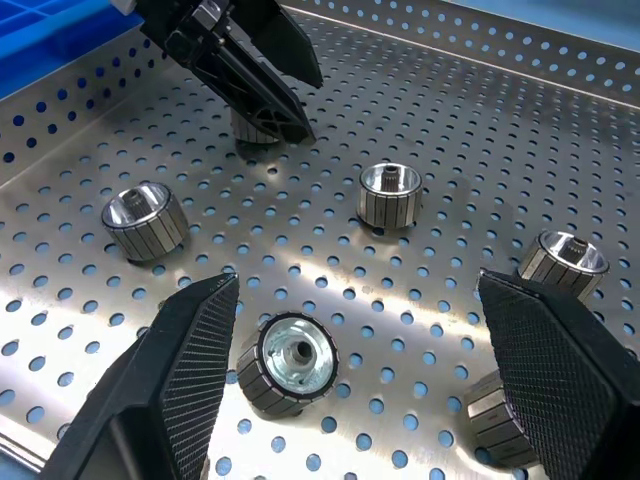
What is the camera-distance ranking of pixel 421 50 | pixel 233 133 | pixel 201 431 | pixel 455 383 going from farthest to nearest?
pixel 421 50 > pixel 233 133 > pixel 455 383 > pixel 201 431

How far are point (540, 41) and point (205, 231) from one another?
1.134 feet

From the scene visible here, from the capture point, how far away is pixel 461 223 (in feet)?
0.814

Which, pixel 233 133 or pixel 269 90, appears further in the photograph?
pixel 233 133

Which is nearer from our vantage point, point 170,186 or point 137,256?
point 137,256

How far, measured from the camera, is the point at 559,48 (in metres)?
0.355

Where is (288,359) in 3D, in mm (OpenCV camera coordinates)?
(-10, 47, 153)

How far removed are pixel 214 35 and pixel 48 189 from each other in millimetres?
136

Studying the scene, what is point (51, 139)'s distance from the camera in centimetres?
25.2

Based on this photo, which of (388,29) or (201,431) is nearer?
(201,431)

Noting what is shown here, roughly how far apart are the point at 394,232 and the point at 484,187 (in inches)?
3.28

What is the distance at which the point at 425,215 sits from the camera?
0.249 metres

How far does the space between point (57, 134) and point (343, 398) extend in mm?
241

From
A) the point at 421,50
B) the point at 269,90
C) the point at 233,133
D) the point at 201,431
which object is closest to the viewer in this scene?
the point at 201,431

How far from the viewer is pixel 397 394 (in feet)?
0.581

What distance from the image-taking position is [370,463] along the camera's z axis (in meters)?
0.159

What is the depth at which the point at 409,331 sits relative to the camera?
19.7 cm

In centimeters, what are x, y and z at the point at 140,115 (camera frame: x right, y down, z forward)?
(-12.7, -9.0, 28.7)

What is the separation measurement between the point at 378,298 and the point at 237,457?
0.327 feet

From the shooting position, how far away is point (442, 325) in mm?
201

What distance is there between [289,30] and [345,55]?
14.1 centimetres

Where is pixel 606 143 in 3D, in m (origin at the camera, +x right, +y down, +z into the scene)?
(0.241, -0.079, 0.324)

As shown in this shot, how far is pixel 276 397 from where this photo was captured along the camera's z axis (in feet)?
0.472
